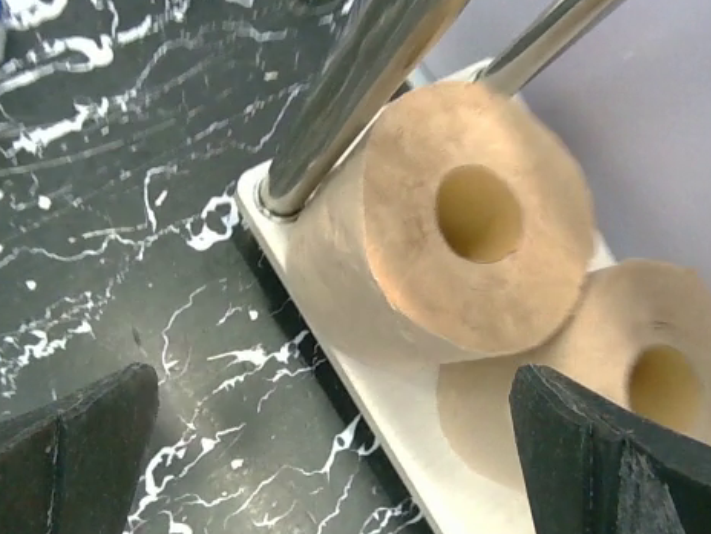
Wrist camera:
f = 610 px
The physical width of the gripped tan roll at 439,249 comes out to 10.7 centimeters.
In camera coordinates, the gripped tan roll at 439,249 has a depth of 23.3 centimeters.
